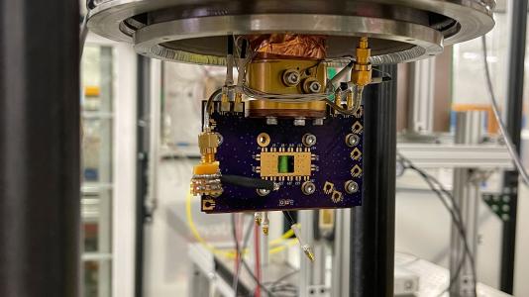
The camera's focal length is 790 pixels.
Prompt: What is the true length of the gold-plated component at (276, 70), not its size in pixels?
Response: 1.2 inches

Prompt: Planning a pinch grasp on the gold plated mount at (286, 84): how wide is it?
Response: 1.2 inches

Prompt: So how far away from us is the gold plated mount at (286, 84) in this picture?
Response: 12.3 inches

